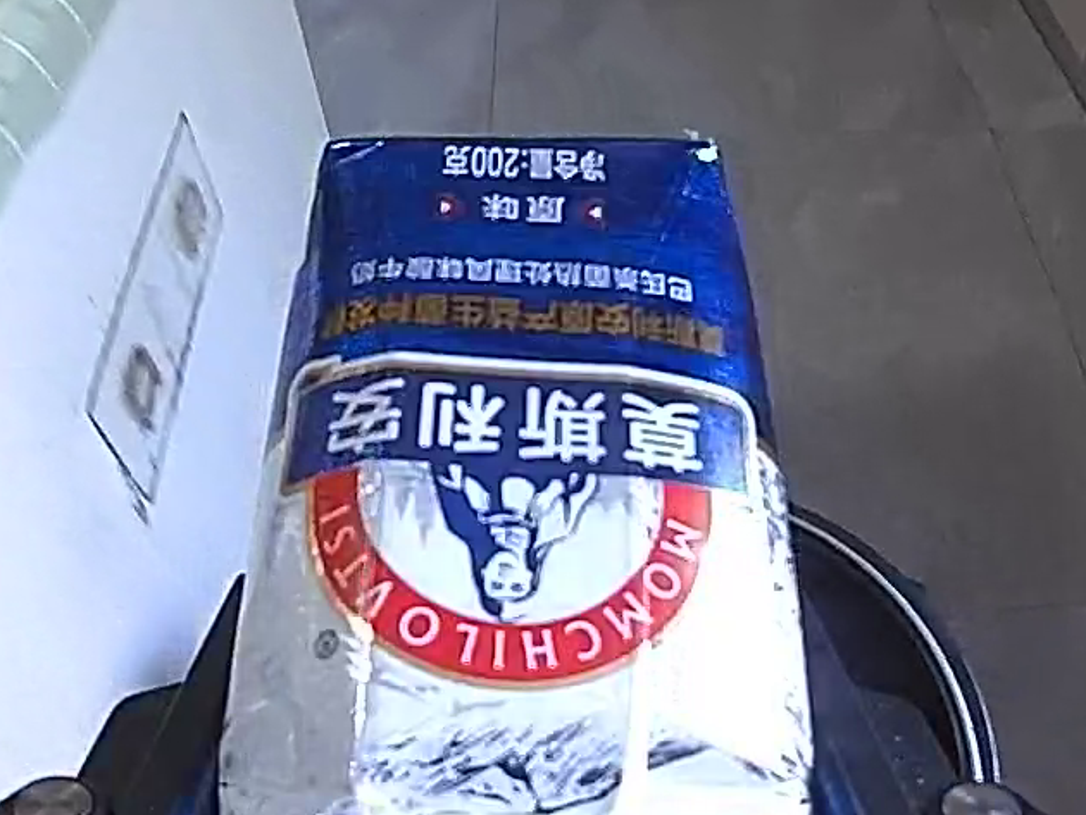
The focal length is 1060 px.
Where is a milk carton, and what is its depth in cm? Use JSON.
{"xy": [512, 748], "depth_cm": 7.8}
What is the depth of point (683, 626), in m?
0.084
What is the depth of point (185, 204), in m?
0.518
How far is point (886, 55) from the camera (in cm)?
159.6
